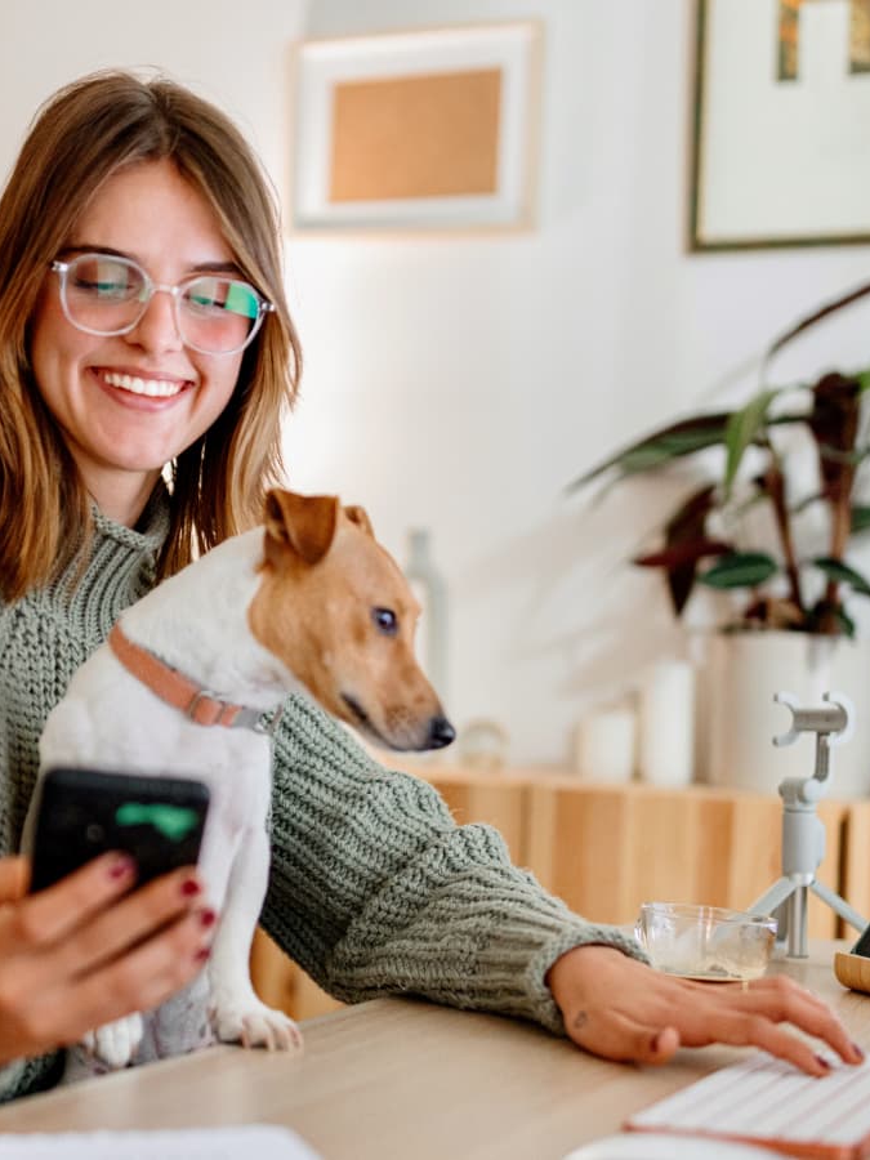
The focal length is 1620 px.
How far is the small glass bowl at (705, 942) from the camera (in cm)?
139.0
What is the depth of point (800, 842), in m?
1.543
